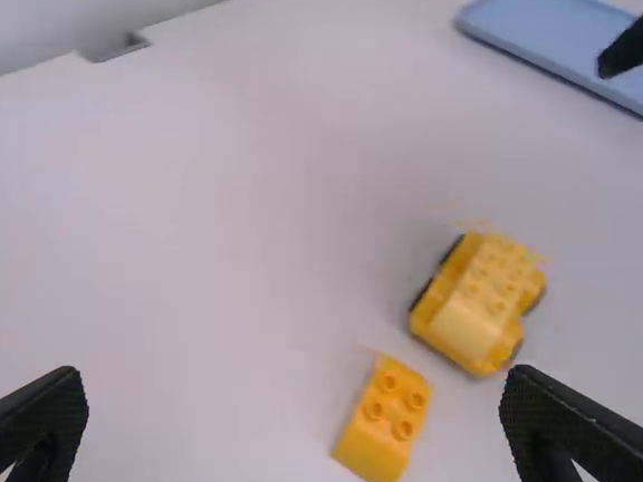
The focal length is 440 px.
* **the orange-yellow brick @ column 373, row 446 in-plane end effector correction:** Right 0.037 m and down 0.111 m.
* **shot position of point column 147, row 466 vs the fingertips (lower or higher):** Lower.
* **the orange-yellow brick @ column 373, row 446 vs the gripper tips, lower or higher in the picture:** Lower.
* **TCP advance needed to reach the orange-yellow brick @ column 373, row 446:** 0.070 m.
